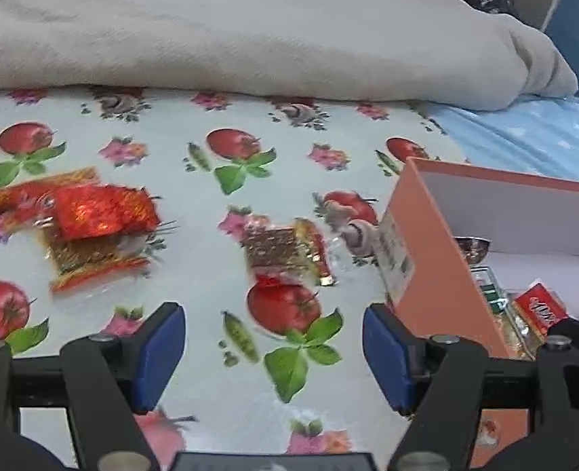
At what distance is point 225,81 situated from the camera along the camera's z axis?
69.1 centimetres

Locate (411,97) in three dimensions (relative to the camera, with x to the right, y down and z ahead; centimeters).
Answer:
(20.9, -23.1, 82.2)

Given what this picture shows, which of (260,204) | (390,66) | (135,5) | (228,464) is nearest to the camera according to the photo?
(228,464)

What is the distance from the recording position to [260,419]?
0.37 metres

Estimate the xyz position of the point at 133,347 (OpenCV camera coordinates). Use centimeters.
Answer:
(-3.5, 2.5, 10.9)

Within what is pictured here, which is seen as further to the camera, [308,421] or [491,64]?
[491,64]

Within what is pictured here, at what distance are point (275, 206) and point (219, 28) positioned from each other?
299 mm

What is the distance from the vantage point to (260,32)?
2.288 ft

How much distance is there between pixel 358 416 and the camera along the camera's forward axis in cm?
39.1

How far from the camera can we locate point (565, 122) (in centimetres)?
100.7

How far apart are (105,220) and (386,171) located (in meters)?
0.37

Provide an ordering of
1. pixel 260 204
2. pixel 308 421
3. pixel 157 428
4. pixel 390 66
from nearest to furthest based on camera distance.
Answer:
pixel 157 428 → pixel 308 421 → pixel 260 204 → pixel 390 66

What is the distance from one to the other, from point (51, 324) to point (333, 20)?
2.209ft

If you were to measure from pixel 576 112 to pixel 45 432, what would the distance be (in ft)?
4.11

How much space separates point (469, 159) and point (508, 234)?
0.20 metres

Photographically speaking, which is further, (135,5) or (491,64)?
(491,64)

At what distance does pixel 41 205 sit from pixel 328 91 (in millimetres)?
470

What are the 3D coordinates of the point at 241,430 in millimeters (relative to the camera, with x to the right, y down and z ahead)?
(-35, 146, 359)

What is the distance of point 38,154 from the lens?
523 millimetres

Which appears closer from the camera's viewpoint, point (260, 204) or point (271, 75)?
point (260, 204)

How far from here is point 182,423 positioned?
351mm

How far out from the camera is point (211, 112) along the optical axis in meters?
0.67

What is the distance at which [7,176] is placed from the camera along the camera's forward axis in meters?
0.48
